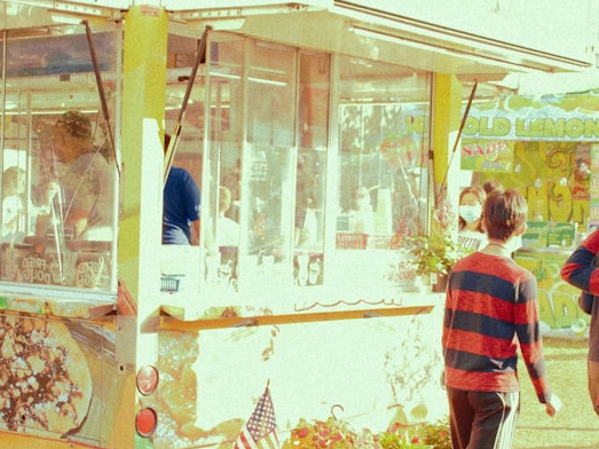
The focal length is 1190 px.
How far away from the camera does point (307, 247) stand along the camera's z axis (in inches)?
285

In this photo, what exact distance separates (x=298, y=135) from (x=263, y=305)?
1218mm

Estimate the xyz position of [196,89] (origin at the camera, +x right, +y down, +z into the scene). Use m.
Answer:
(-0.56, -0.74, 6.52)

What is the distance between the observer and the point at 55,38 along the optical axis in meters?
6.56

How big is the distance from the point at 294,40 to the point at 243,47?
32cm

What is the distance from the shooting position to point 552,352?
49.0 feet

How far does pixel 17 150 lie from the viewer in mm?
6748

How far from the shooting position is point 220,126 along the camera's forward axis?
6645mm

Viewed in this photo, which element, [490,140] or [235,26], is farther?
[490,140]

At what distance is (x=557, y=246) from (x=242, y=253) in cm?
1069

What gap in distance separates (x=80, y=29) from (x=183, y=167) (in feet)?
3.04

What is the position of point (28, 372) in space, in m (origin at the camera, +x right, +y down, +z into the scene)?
(-1.50, 0.82, 6.52)

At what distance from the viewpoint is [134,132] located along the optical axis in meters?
6.04

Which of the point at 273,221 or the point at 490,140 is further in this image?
the point at 490,140

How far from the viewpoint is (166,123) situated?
20.8ft

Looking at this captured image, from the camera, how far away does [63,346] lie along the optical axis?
6.33 metres

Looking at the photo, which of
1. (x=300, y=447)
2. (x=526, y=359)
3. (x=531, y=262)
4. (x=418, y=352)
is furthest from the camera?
(x=531, y=262)

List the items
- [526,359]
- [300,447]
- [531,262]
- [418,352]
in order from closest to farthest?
[526,359] → [300,447] → [418,352] → [531,262]

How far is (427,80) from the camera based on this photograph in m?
8.29

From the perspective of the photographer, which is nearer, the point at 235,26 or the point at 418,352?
the point at 235,26

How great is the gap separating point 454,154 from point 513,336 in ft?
10.4

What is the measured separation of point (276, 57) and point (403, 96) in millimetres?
1351

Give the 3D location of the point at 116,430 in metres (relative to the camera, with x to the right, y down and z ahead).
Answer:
(-0.95, 1.06, 6.10)
